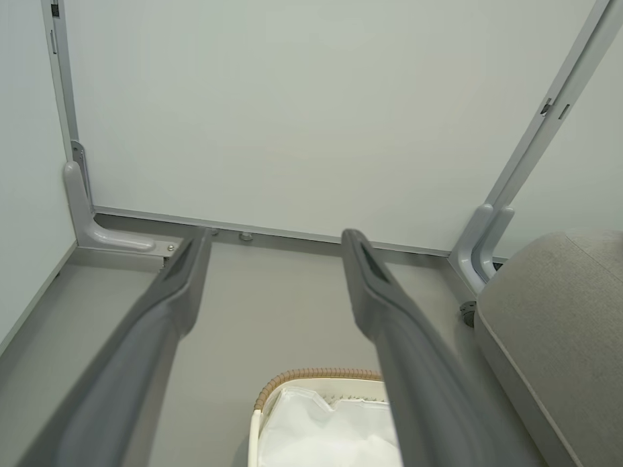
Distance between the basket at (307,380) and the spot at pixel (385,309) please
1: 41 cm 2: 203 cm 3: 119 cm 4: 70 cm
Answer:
1: 41 cm
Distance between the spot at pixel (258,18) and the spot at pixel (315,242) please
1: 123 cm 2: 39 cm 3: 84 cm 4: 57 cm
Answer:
4: 57 cm
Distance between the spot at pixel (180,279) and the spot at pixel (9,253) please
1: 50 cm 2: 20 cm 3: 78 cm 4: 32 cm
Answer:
1: 50 cm
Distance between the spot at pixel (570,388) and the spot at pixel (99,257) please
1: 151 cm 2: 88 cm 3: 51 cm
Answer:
2: 88 cm
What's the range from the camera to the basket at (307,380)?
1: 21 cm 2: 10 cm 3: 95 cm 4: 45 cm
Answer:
4: 45 cm
